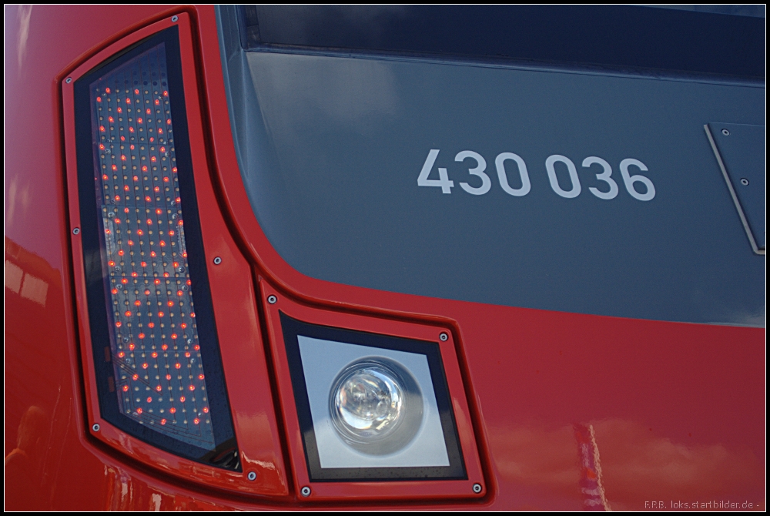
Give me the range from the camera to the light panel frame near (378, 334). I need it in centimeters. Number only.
102.0

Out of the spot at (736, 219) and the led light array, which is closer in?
led light array

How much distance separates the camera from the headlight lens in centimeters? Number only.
100.3

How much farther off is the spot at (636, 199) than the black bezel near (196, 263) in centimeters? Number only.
16.9

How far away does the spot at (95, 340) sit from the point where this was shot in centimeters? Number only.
98.8

